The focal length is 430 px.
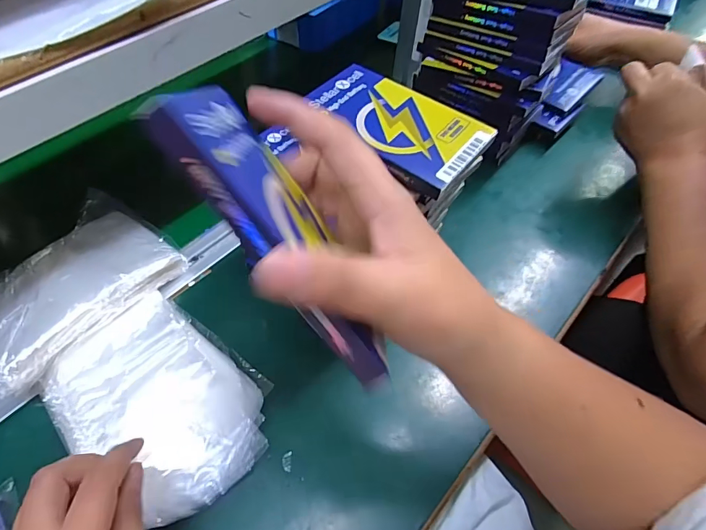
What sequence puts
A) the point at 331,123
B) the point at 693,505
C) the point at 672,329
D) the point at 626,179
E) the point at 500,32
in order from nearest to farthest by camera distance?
the point at 331,123 → the point at 693,505 → the point at 672,329 → the point at 500,32 → the point at 626,179

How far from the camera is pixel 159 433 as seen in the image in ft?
1.029

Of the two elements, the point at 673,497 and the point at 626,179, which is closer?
the point at 673,497

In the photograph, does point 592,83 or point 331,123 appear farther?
point 592,83

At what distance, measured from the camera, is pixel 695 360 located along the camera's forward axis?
376 millimetres

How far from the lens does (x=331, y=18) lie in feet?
2.312

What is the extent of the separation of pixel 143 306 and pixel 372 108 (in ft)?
0.881

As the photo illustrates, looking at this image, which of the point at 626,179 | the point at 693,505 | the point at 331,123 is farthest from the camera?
the point at 626,179

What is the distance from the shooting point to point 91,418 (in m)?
0.308

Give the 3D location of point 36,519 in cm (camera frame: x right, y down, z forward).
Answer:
(-15.8, 12.7, 19.7)

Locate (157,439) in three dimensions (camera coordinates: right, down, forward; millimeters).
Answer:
(-150, 133, 311)

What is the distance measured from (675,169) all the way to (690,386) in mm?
198

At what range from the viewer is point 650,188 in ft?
1.473

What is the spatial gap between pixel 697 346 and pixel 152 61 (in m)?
0.480

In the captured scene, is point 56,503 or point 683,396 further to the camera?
point 683,396

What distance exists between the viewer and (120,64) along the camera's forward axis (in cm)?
29.1

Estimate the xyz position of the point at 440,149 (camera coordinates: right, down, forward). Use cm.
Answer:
(6.0, -8.1, 30.9)

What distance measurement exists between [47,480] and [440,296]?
225 mm

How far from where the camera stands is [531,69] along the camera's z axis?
0.453 metres

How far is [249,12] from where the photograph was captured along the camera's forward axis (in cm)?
35.0

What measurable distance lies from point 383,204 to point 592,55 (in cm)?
58.4

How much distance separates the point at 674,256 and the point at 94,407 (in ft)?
1.640

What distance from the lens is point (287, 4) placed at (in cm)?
38.0
